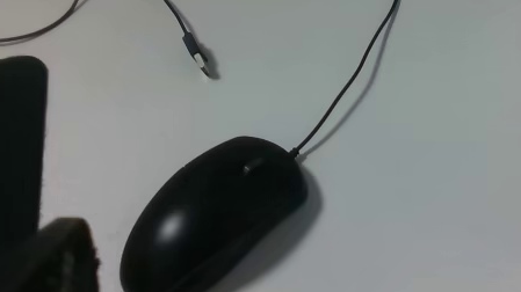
the small plug depth along approach from fingertips - 35.5 cm.
gripper lateral delta to the small plug - 9.3 cm to the left.
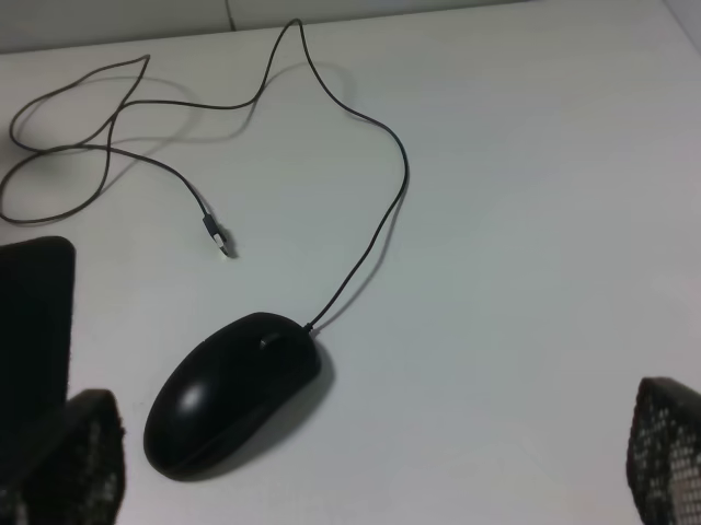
the small plug depth along approach from fingertips - 35.9 cm.
gripper lateral delta to the black mouse - 5.4 cm to the left.
